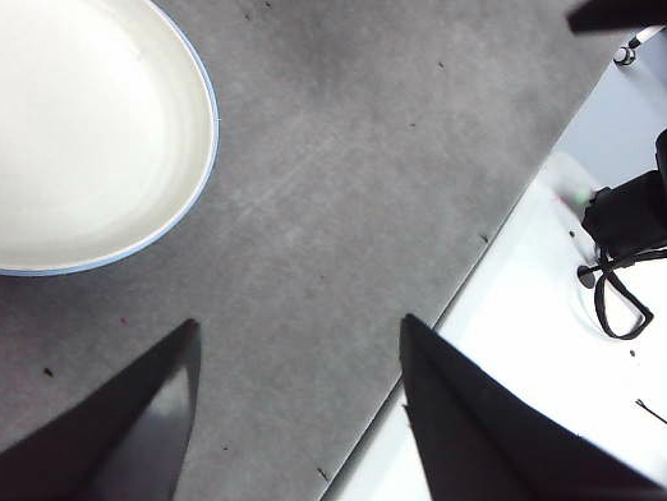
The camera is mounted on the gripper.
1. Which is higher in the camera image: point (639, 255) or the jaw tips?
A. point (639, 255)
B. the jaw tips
A.
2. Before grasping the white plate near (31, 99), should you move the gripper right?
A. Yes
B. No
B.
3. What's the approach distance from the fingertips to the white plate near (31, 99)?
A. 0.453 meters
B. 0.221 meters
B.
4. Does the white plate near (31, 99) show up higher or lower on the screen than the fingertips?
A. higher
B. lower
A.
